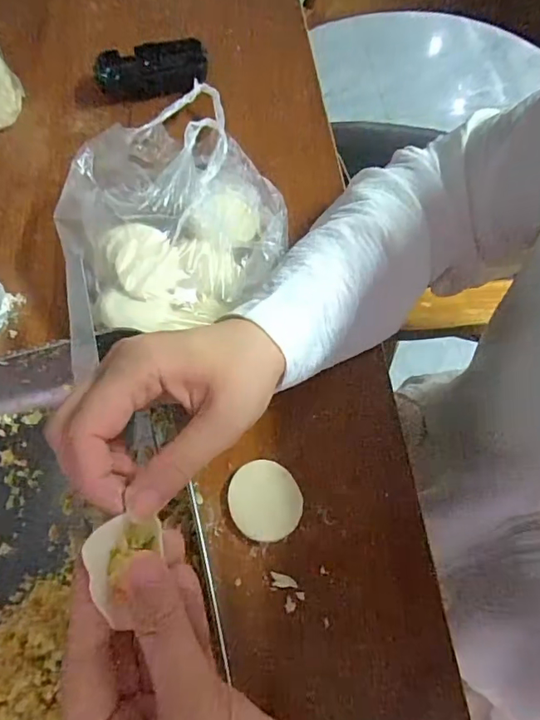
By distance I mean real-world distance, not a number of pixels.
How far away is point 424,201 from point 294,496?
220 mm

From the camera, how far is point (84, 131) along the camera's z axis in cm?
51.1

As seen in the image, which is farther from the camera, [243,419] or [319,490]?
[319,490]

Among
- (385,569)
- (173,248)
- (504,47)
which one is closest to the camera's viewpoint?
(385,569)

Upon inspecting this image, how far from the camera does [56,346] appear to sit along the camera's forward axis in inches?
13.08

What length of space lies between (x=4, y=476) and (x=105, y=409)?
16.6 centimetres

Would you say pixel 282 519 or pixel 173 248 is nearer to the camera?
pixel 282 519

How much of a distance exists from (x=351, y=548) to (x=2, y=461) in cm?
23.8

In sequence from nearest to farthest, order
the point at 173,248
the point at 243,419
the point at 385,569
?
the point at 243,419, the point at 385,569, the point at 173,248

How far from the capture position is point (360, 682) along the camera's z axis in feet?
0.90

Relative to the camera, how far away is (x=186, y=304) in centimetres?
35.7

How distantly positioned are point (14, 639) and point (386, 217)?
1.095ft

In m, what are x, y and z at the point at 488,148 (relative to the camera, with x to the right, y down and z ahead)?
(0.149, -0.144, 0.344)

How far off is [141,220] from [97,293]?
68 mm

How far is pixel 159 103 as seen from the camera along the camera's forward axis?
51.7cm

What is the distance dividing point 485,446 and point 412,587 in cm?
11.1

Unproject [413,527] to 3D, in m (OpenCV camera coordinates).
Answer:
(0.089, 0.104, 0.315)

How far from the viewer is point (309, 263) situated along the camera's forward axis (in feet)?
1.02

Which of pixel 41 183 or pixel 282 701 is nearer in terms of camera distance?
pixel 282 701

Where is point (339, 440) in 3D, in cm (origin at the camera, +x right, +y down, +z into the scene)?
(4.8, 5.5, 34.7)

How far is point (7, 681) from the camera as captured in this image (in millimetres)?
253

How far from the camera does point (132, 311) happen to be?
0.35m

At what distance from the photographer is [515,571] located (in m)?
0.32
